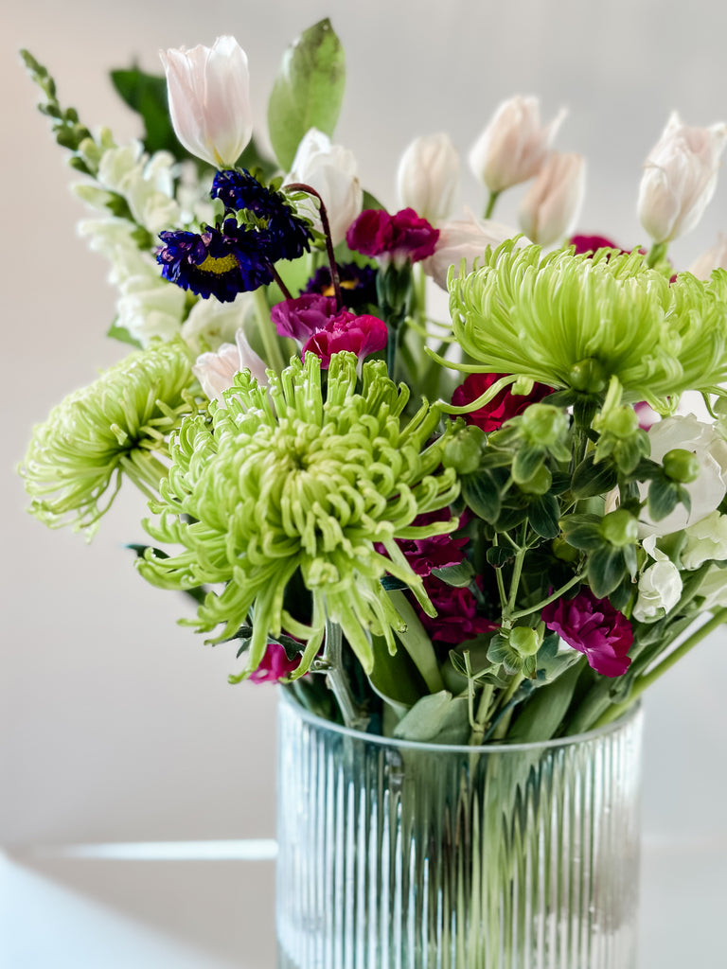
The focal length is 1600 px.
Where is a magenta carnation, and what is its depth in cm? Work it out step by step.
Location: (497, 402)
Opposite edges: (452, 401), (552, 393)
Size in pixels = sqrt((552 - 452)**2 + (401 - 393)**2) = 100 px
Actual size ~ 4.0 cm
Depth = focal length * actual size / size in pixels = 1600 * 4.0 / 100 = 64.0 cm
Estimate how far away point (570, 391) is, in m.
0.577
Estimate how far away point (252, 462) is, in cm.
54.3
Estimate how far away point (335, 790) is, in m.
0.746
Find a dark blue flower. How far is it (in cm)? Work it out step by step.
Location: (215, 260)
Opposite edges: (157, 255), (271, 267)
Size in pixels = sqrt((271 - 157)**2 + (267 - 255)**2) = 115 px
Actual size ~ 4.5 cm
Depth = focal length * actual size / size in pixels = 1600 * 4.5 / 115 = 62.6 cm
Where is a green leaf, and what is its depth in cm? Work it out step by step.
Location: (307, 91)
Opposite edges: (281, 167), (329, 22)
Size in pixels = sqrt((329 - 281)**2 + (167 - 22)**2) = 153 px
Actual size ~ 7.3 cm
Depth = focal length * actual size / size in pixels = 1600 * 7.3 / 153 = 76.3 cm
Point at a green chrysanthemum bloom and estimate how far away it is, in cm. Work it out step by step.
Location: (300, 503)
Opposite edges: (196, 623), (405, 402)
Size in pixels = sqrt((405 - 196)**2 + (623 - 402)**2) = 304 px
Actual size ~ 10.4 cm
Depth = focal length * actual size / size in pixels = 1600 * 10.4 / 304 = 54.7 cm
